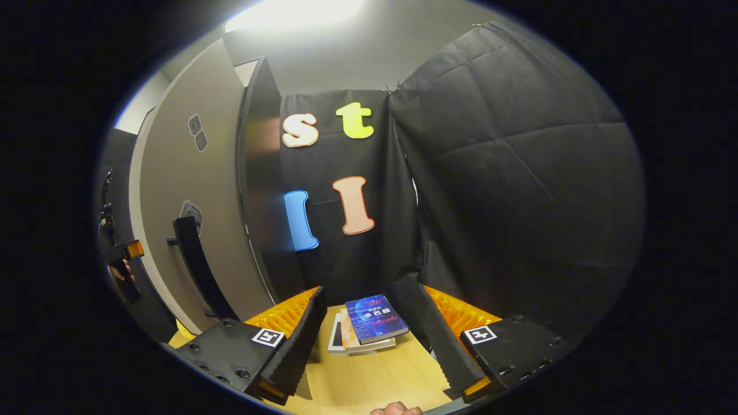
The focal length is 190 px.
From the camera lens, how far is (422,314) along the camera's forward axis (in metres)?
0.12

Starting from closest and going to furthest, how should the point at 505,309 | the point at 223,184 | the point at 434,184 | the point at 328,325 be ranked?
the point at 223,184 → the point at 505,309 → the point at 328,325 → the point at 434,184

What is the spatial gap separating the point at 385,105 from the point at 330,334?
4.485ft

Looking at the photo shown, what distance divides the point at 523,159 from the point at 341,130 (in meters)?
0.86

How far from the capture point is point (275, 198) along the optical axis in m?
0.50

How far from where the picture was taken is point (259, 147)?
362 millimetres

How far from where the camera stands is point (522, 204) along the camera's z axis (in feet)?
1.23

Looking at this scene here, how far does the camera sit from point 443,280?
2.728 ft

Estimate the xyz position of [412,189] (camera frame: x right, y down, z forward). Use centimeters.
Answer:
(22.3, -13.0, 94.8)

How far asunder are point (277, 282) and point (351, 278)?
0.62 meters

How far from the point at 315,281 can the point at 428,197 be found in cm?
73.9

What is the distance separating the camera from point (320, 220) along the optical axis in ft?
2.87

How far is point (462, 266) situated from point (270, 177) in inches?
31.50

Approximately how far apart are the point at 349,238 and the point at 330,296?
381 millimetres

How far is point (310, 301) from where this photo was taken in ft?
0.39

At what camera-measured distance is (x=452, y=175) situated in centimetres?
63.1

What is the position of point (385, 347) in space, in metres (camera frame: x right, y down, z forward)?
(0.051, 0.512, 0.460)

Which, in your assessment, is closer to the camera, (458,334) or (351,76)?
(458,334)

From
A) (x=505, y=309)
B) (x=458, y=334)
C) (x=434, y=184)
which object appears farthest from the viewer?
(x=434, y=184)

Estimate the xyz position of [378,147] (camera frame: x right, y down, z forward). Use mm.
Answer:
(46, -403, 962)

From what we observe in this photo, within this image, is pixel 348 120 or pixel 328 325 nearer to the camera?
pixel 328 325

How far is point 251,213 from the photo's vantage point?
12.13 inches

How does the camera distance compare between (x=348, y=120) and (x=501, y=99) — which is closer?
(x=501, y=99)
